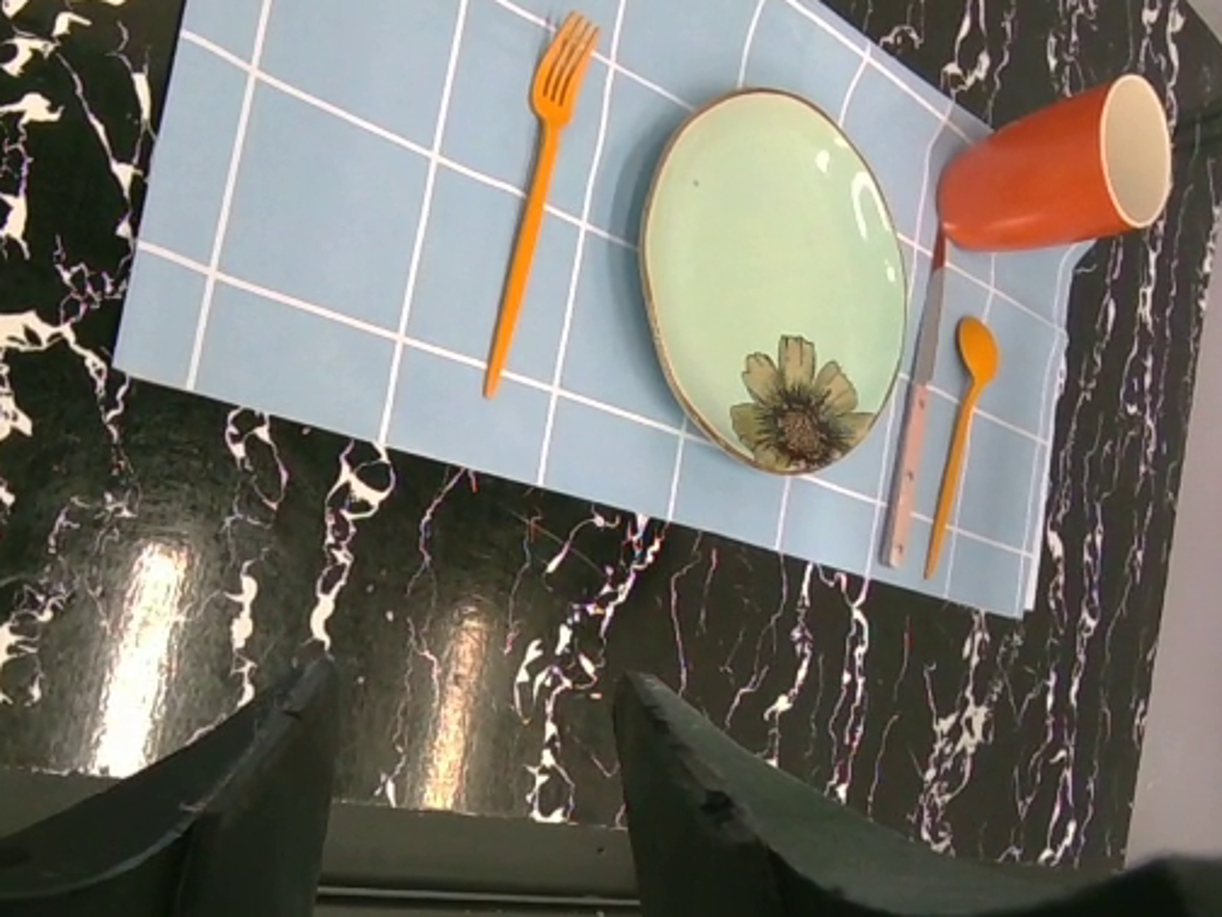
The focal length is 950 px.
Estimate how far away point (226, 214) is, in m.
0.363
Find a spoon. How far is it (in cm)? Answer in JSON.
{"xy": [980, 352], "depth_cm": 61.6}
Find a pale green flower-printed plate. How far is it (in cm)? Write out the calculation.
Position in the image: (774, 280)
Endpoints: (733, 96), (815, 468)
Size in pixels = sqrt((815 - 733)^2 + (468 - 96)^2) = 381 px
Physical size ≈ 19.5 cm
Depth = focal length * physical size / size in pixels = 950 * 19.5 / 381 = 48.6 cm
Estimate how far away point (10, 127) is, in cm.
32.4
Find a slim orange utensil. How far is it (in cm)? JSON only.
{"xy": [566, 61], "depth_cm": 43.8}
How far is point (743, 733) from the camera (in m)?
0.526
